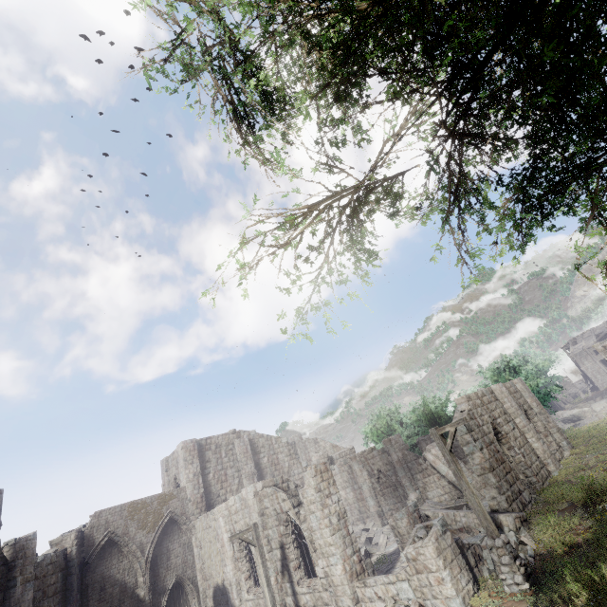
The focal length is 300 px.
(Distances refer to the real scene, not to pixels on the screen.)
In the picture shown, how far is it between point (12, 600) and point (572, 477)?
27522 mm

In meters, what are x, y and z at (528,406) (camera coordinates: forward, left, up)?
(23.34, -17.33, -7.91)

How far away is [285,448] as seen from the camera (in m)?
32.0

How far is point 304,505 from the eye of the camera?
567 inches

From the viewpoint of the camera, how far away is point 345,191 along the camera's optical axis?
269 centimetres

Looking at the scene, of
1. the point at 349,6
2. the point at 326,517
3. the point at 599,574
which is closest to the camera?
the point at 349,6

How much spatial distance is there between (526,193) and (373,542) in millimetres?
24819

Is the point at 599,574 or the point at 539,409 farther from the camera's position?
the point at 539,409

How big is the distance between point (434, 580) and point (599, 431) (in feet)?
79.5

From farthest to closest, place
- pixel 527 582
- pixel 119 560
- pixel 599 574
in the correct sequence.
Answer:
pixel 119 560 > pixel 527 582 > pixel 599 574

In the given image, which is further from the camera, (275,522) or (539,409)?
(539,409)

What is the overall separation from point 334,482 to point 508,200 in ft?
49.1

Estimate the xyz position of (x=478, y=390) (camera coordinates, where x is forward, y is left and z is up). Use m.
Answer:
(21.05, -12.13, -6.02)

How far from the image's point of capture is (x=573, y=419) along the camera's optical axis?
166 ft

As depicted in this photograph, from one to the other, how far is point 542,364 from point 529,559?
70.3 m

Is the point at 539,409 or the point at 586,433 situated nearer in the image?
the point at 539,409

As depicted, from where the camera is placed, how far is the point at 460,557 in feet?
33.7

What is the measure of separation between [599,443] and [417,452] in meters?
17.7

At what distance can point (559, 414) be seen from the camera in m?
53.7

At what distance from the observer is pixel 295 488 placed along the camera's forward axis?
19328mm

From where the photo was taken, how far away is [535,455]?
62.0 ft

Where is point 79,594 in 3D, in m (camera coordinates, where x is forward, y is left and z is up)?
(17.47, 12.91, -16.73)

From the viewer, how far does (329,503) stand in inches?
548
